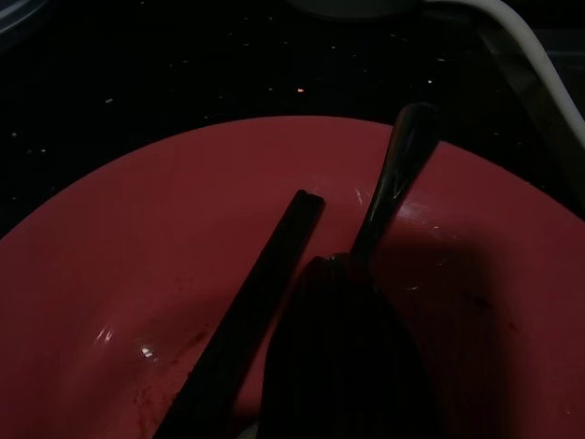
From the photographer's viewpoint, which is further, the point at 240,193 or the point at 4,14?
the point at 4,14

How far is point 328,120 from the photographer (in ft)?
0.484

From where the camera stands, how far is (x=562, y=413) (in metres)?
0.102

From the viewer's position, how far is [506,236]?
0.105 m

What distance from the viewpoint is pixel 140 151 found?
0.140m

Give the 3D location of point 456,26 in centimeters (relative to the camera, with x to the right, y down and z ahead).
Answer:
(10.7, -12.6, 24.2)

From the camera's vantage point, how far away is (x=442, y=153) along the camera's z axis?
117 mm

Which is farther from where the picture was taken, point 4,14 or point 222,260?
point 4,14

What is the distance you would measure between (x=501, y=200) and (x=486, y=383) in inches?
2.00

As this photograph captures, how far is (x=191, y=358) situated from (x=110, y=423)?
1.10 inches

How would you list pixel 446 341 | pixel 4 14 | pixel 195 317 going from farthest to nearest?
pixel 4 14 → pixel 195 317 → pixel 446 341

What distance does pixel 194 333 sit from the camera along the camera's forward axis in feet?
0.406

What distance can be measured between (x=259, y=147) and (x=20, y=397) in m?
0.107

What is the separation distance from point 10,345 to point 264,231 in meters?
0.083

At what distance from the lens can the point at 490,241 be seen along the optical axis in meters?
0.106

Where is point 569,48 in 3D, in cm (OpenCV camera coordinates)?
(19.9, -12.4, 26.6)

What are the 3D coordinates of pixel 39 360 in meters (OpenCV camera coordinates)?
(-0.075, 0.041, 0.111)

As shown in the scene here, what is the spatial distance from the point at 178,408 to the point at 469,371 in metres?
0.073

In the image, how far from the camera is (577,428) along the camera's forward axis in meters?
0.100

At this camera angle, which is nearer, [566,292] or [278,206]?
[566,292]

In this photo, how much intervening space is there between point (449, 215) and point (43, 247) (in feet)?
0.421

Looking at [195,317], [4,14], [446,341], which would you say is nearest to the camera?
[446,341]

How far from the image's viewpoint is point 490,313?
10.0 centimetres
